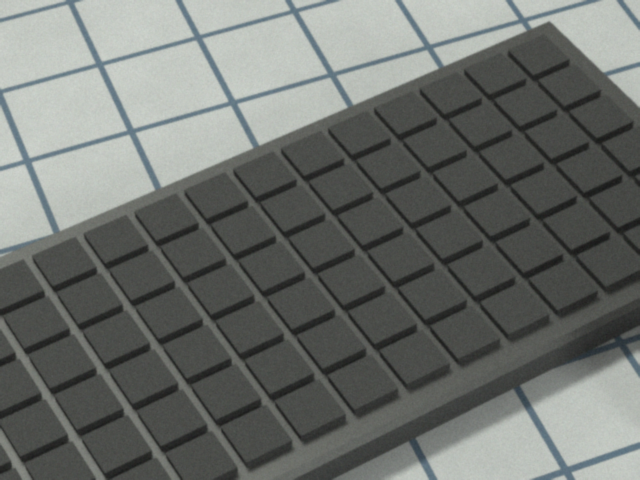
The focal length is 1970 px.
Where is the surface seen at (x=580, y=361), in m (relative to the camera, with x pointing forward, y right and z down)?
(0.637, 0.084, 0.039)

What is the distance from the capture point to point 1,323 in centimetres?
63.6

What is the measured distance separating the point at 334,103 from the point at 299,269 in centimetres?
9.9

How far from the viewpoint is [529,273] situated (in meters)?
0.643

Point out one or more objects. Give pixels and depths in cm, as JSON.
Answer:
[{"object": "keyboard", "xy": [332, 281], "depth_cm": 64.0}]

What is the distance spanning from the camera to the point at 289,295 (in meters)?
0.637

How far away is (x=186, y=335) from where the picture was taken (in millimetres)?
626

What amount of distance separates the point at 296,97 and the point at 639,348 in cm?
16.6

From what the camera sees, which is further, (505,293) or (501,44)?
(501,44)

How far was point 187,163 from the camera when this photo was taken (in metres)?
0.703

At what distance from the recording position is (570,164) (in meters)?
0.674

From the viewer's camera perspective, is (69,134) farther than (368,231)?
Yes

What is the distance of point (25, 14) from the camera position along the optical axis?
0.760 metres

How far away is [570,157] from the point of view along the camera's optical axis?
2.233ft

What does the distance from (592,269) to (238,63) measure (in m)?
0.171

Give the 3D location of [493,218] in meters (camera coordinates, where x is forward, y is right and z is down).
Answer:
(0.658, 0.058, -0.007)

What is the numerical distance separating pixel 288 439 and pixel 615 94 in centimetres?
19.1
